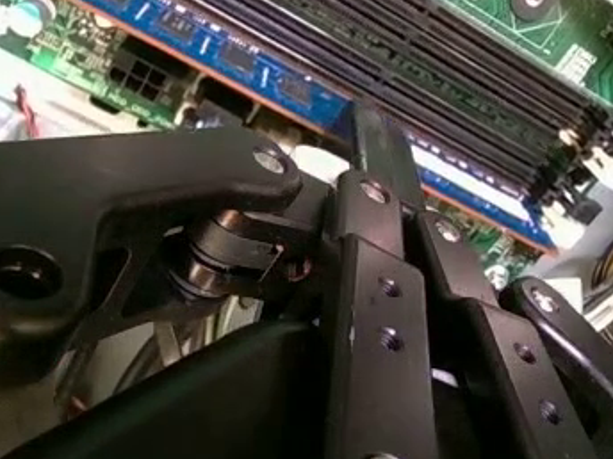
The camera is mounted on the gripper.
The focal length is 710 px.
Query: Could you estimate how far the surface at (9, 418) is from the camera in centimeters? Tell me briefly.
Result: Seen from the camera, the surface at (9, 418) lies at a depth of 6.8 cm.
Query: Could you estimate how far the surface at (512, 401) is from the camera in centimeters? Tell me briefly.
Result: Seen from the camera, the surface at (512, 401) lies at a depth of 8.5 cm.
Query: Could you estimate how far the surface at (73, 88) is from the camera in centimeters? Tell me briefly.
Result: Seen from the camera, the surface at (73, 88) lies at a depth of 19.5 cm.
Query: Could you estimate how far the surface at (426, 66) is from the camera in centimeters? Tell me briefly.
Result: Seen from the camera, the surface at (426, 66) lies at a depth of 17.7 cm.
